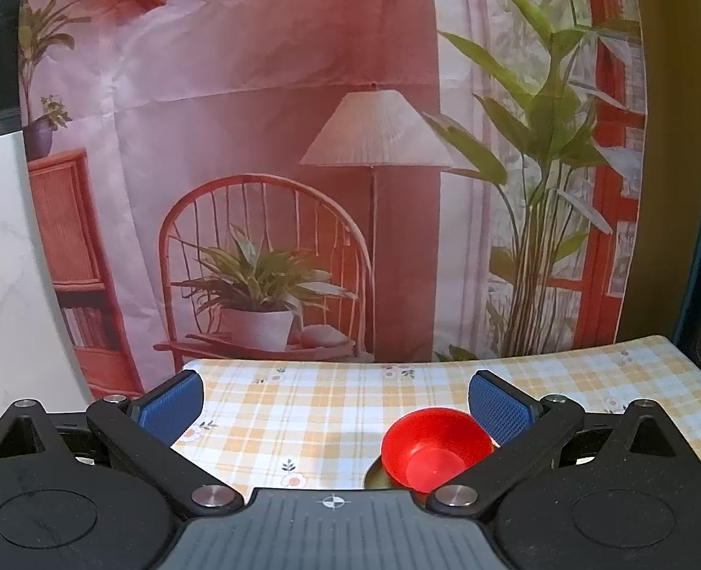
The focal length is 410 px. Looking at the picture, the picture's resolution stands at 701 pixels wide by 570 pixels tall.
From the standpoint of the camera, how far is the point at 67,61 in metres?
0.59

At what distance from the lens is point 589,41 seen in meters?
0.53

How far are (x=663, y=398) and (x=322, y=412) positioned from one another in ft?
1.87

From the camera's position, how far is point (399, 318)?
775mm

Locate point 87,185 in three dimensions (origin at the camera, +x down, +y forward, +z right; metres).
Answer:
(-0.201, 0.699, -0.535)

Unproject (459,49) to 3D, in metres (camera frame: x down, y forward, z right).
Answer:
(-0.373, 0.566, 0.179)

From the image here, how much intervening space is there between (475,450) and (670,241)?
66.6cm

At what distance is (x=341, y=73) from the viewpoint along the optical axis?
1.962 ft

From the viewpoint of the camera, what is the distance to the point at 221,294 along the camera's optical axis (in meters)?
0.78

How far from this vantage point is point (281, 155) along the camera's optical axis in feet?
2.17

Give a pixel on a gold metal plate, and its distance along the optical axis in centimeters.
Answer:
(375, 478), 43.0 centimeters

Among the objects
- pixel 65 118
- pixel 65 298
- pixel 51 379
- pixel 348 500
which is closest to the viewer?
pixel 348 500

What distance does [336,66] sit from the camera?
1.949ft

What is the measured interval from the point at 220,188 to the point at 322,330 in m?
0.33

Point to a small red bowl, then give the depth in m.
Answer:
(432, 446), 0.462 m

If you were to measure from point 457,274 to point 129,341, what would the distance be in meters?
0.72

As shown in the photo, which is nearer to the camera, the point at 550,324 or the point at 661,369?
the point at 661,369

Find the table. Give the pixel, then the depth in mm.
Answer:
[320, 416], 588 mm

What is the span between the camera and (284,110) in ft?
2.06

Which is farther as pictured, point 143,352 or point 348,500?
point 143,352
